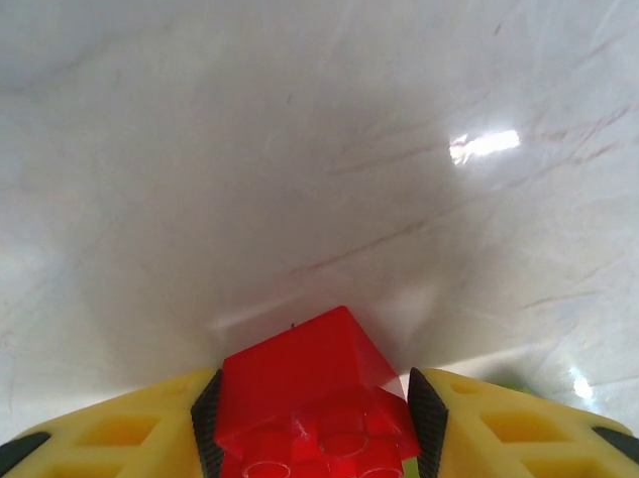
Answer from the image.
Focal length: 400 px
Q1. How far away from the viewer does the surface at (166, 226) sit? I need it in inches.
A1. 2.7 inches.

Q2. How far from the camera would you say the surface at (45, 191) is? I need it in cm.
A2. 6.3 centimeters.

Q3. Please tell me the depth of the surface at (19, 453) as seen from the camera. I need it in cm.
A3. 5.6 centimeters.

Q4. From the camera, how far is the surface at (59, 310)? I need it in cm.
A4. 7.7 centimeters.

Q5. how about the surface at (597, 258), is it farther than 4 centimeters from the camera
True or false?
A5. True.

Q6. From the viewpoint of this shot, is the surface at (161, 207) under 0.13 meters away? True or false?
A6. True.

